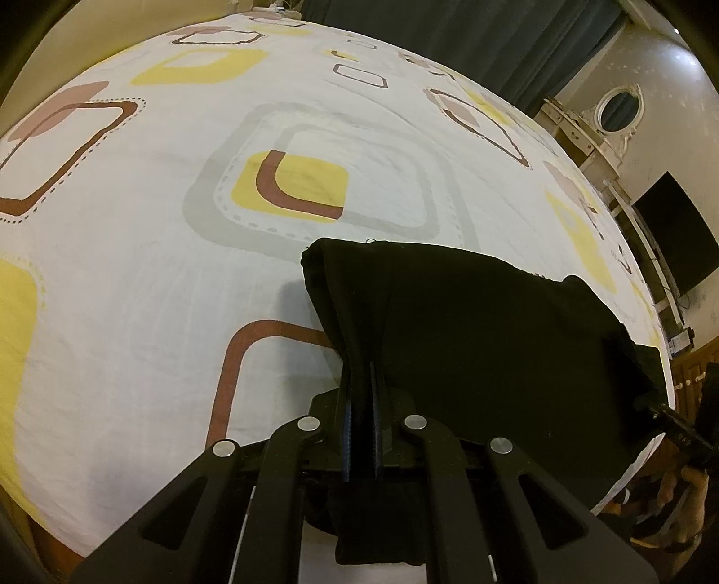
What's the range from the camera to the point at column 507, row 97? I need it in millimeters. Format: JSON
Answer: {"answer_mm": 2075}
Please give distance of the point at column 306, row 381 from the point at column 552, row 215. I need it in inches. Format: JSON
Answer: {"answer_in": 18.4}
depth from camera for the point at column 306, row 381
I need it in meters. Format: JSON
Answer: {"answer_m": 0.130}
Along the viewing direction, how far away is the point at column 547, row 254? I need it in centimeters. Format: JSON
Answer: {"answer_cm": 28.9}
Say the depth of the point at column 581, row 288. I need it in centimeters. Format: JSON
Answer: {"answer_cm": 25.1}
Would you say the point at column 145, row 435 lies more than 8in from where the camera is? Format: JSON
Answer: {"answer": false}
